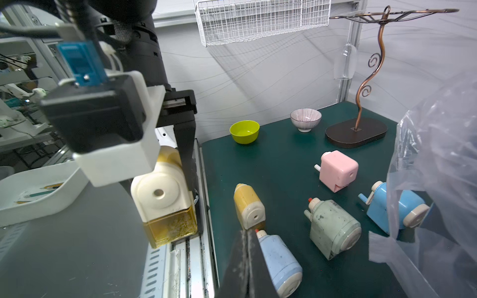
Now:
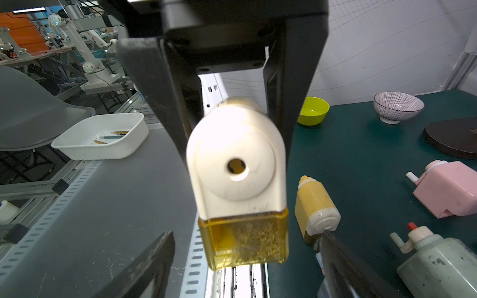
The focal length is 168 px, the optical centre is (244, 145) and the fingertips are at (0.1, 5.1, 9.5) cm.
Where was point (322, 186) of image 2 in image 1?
[250, 188]
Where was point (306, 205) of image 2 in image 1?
[239, 204]
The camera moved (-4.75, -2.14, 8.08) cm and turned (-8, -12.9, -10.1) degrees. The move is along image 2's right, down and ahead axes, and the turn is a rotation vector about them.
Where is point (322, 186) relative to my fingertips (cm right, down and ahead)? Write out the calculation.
Match in image 1: (250, 188)
Lens distortion: small
Corrected for the turn = (250, 188) rotated by (8, 12.9, 10.1) degrees = (282, 168)
Shift in x = 282 - 322 = -40 px
Pixels from centre = 282 - 244 = 38 px
Depth = (focal length * move right - pixels from centre * move ahead) / shift = (168 * (-4.75) - 38 * 8.08) / (-40) = (-798 - 307.04) / (-40) = -1105.04 / (-40) = 27.6 cm
Right of the camera ≈ 12.6 cm
Down from the camera ≈ 6.3 cm
Offset = (right, down, depth) - fingertips = (12.6, 6.3, 27.6) - (0.1, 5.1, 9.5) = (12.5, 1.2, 18.1) cm
Is that point where the fingertips would close? no
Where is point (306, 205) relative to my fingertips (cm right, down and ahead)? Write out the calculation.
Match in image 1: (239, 204)
Lens distortion: small
Corrected for the turn = (239, 204) rotated by (8, 12.9, 10.1) degrees = (268, 181)
Shift in x = 268 - 306 = -38 px
Pixels from centre = 268 - 244 = 24 px
Depth = (focal length * move right - pixels from centre * move ahead) / shift = (168 * (-4.75) - 24 * 8.08) / (-38) = (-798 - 193.92) / (-38) = -991.92 / (-38) = 26.1 cm
Right of the camera ≈ 9.6 cm
Down from the camera ≈ 8.7 cm
Offset = (right, down, depth) - fingertips = (9.6, 8.7, 26.1) - (0.1, 5.1, 9.5) = (9.5, 3.6, 16.6) cm
Is that point where the fingertips would close? no
